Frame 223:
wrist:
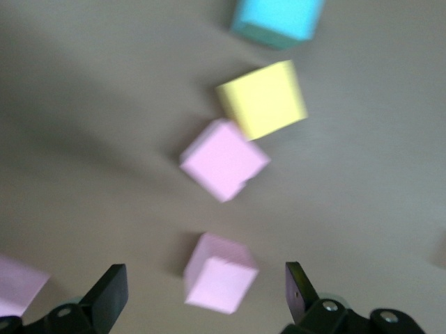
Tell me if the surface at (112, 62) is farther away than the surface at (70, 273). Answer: no
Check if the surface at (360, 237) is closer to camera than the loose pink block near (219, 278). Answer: no
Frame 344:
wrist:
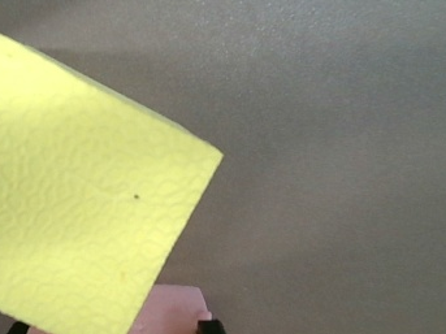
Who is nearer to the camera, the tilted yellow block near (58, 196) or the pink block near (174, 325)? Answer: the tilted yellow block
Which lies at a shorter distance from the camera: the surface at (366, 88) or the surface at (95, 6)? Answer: the surface at (95, 6)
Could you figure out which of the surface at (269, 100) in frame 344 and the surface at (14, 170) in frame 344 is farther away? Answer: the surface at (269, 100) in frame 344
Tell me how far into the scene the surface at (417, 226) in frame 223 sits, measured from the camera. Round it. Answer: roughly 0.40 metres
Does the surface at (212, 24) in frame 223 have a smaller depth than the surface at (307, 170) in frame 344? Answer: no
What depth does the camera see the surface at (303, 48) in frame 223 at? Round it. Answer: roughly 0.31 metres
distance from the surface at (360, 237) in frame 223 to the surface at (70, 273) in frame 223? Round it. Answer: roughly 0.39 metres
